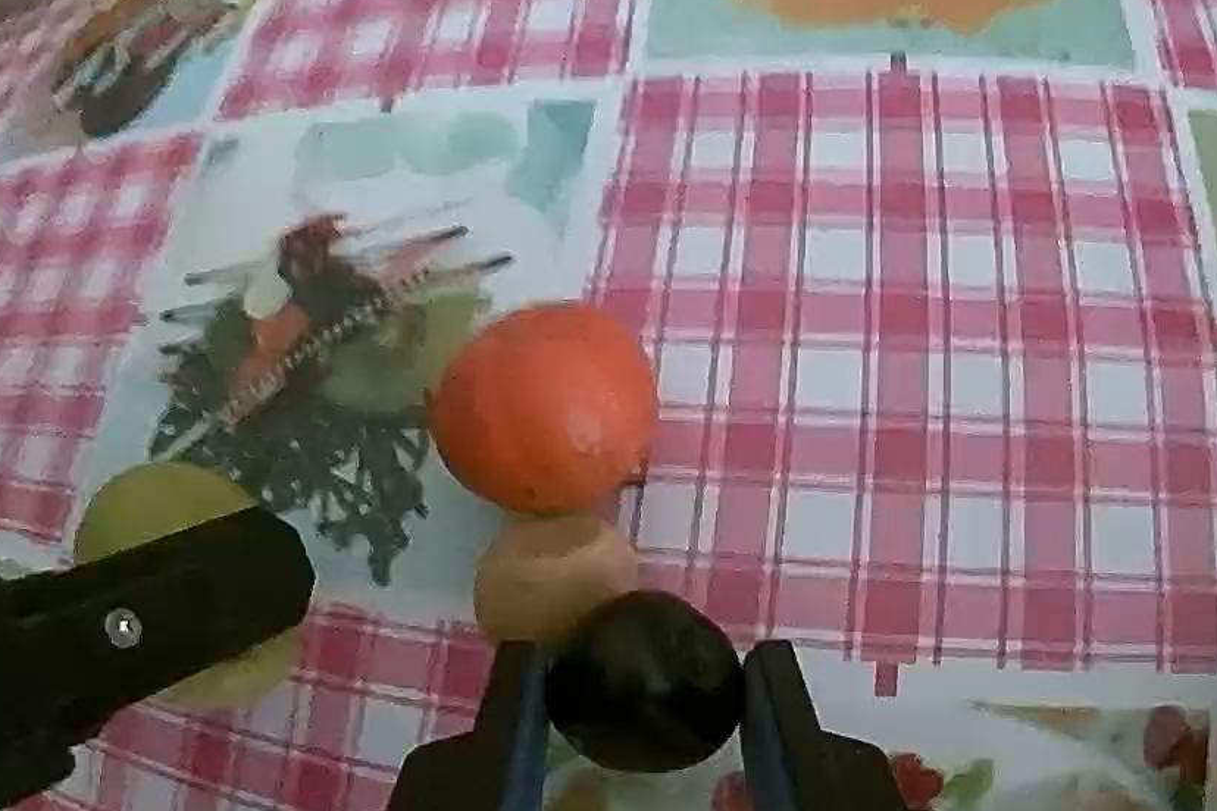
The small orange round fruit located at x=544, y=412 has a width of 1.4 inches.
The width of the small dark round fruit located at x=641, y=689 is 1.0 inches.
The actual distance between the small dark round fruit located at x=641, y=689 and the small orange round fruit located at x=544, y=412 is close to 1.8 inches.
